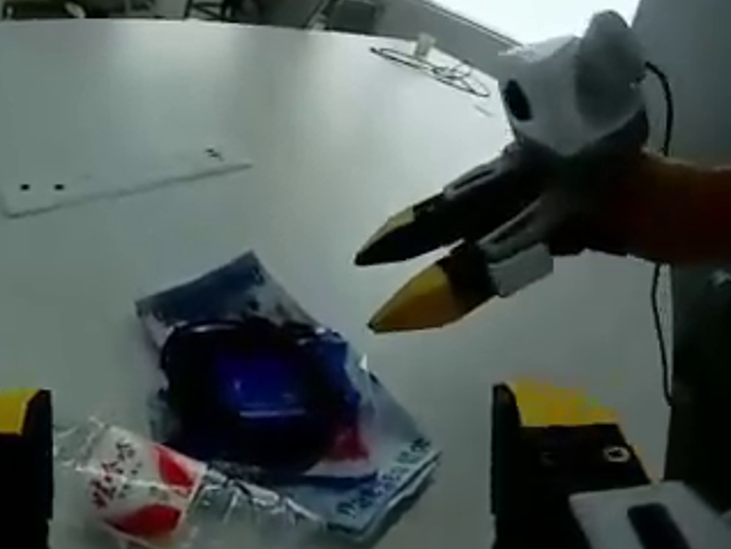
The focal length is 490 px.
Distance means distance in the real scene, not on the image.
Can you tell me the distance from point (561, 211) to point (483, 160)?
0.696 m

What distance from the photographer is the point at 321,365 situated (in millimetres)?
316

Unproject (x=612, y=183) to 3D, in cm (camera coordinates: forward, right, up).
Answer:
(23.5, 13.5, 4.1)

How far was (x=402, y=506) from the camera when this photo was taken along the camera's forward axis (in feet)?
0.937

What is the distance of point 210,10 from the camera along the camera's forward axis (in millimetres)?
2695

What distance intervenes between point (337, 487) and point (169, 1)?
133.82 inches

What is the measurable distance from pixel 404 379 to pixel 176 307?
0.180 meters

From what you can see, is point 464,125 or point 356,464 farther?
point 464,125

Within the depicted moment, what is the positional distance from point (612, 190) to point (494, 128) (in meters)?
0.977

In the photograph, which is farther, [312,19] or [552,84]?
[312,19]

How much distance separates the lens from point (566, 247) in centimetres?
24.9

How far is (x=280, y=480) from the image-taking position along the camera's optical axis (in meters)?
0.255

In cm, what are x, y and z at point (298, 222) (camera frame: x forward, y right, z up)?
(48.9, -6.8, 5.3)

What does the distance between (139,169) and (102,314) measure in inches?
8.22

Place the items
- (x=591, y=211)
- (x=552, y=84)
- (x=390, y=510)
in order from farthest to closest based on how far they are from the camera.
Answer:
(x=390, y=510), (x=591, y=211), (x=552, y=84)

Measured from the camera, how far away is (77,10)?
7.802ft

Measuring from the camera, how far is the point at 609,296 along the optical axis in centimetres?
63.6

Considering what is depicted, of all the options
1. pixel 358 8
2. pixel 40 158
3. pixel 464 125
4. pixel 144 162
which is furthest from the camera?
pixel 358 8

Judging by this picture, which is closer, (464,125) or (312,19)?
(464,125)

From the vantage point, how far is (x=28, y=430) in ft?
0.247

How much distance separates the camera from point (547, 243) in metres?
0.238

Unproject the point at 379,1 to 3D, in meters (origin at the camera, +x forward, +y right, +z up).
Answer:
(2.472, 0.129, 1.540)

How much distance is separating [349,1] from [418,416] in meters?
2.451
